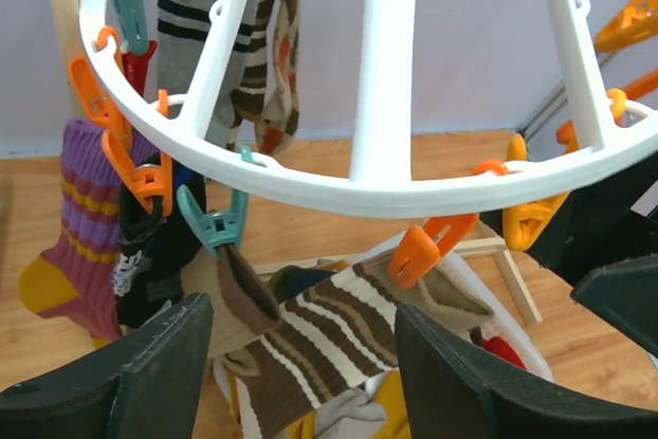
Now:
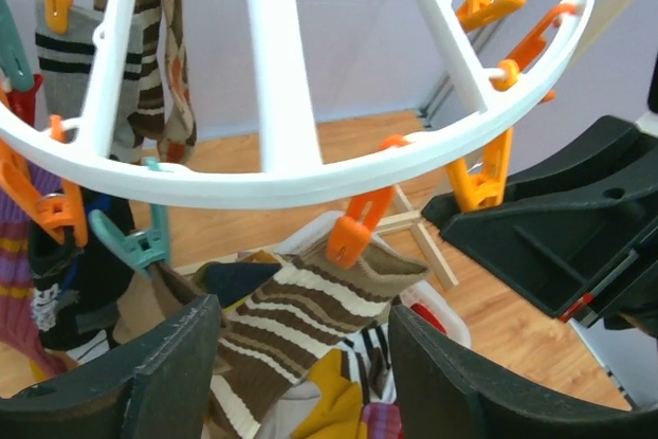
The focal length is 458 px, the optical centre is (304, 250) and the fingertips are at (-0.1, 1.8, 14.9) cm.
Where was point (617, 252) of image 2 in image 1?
out of view
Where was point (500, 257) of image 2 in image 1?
[648, 321]
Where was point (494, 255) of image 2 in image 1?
[639, 318]
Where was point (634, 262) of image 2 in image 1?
out of view
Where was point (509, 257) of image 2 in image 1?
out of view
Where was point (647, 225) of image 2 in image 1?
out of view
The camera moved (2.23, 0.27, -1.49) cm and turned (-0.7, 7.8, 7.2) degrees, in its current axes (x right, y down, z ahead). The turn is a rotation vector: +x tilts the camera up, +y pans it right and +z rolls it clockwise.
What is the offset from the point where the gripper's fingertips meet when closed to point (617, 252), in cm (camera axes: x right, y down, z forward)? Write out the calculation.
Match in image 1: out of view, so can't triangulate
Depth ≈ 21.3 cm
Right of the camera = (x - centre x) × depth / focal length = (617 - 304) × 21.3 / 458 = 14.6 cm
Down from the camera = (y - centre y) × depth / focal length = (252 - 250) × 21.3 / 458 = 0.1 cm
From the fingertips = (right, down, depth) - fingertips = (14.6, 0.1, 21.3) - (-0.1, 1.8, 14.9) = (14.7, -1.7, 6.4) cm
Would the fingertips close on that exact spot? no
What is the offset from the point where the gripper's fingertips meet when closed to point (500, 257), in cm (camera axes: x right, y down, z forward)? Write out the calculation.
Match in image 1: (648, 321)
Lens distortion: small
With the camera's turn undone = (648, 321) rotated by (0.7, -7.8, -7.2) degrees = (564, 273)
Disparity in x = 564 - 500 = 64 px
Pixels from centre = 564 - 304 = 260 px
Depth = (focal length × move right - pixels from centre × move ahead) / disparity = (458 × 2.23 - 260 × (-1.49)) / 64 = (1021.34 - (-387.4)) / 64 = 1408.74 / 64 = 22.0 cm
Right of the camera = (x - centre x) × depth / focal length = (500 - 304) × 22.0 / 458 = 9.4 cm
Down from the camera = (y - centre y) × depth / focal length = (257 - 250) × 22.0 / 458 = 0.3 cm
From the fingertips = (right, down, depth) - fingertips = (9.4, 0.3, 22.0) - (-0.1, 1.8, 14.9) = (9.5, -1.5, 7.1) cm
Would the fingertips close on that exact spot? no
